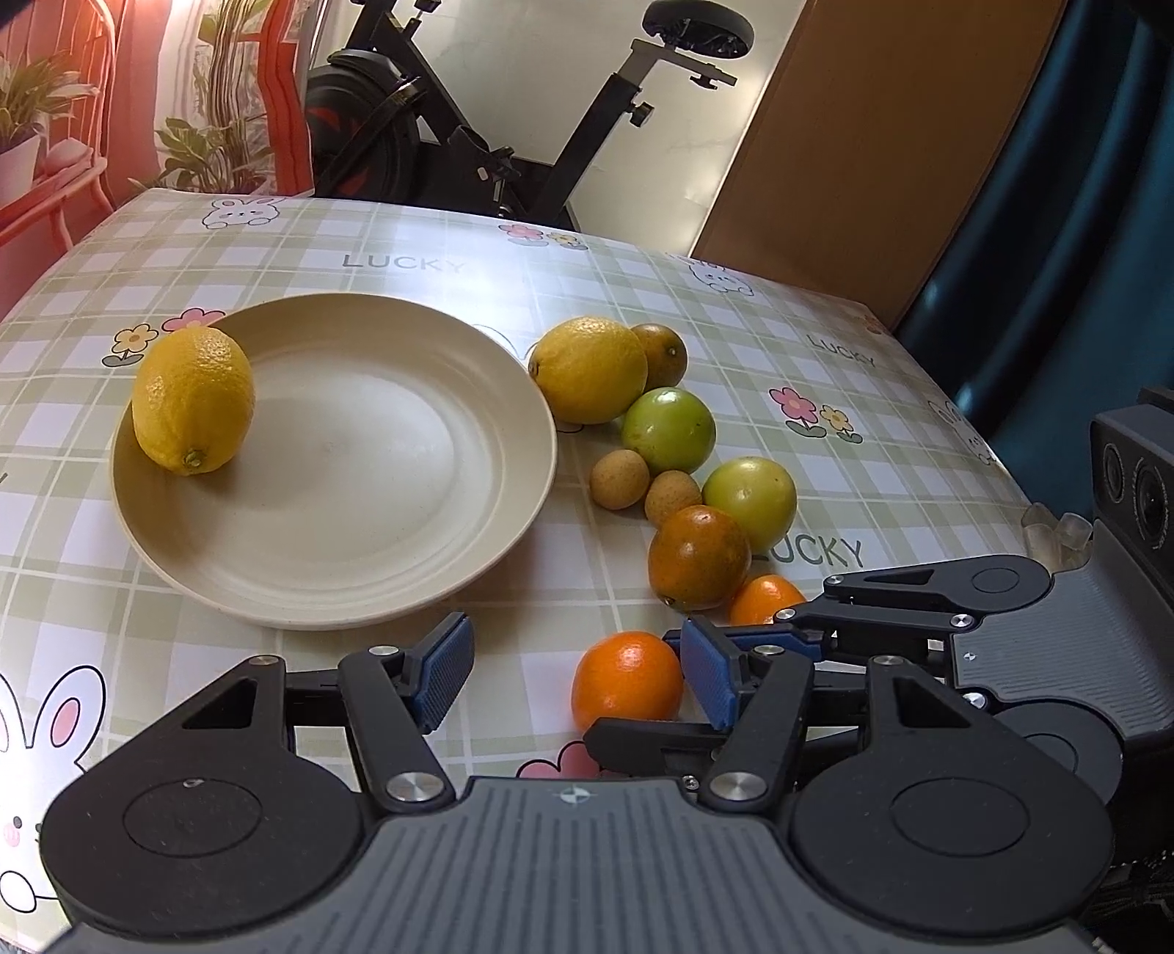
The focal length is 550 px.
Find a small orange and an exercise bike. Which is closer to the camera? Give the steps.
Small orange: pixel (768, 594), depth ≈ 20.9 cm
Exercise bike: pixel (368, 97), depth ≈ 87.4 cm
Depths: 20.9 < 87.4
Closer to the camera: small orange
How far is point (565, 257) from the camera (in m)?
0.44
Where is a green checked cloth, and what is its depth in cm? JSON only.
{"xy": [800, 379], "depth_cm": 41.0}
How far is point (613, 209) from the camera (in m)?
1.21
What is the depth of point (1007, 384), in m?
0.52
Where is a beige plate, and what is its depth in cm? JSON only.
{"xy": [393, 465], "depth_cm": 22.8}
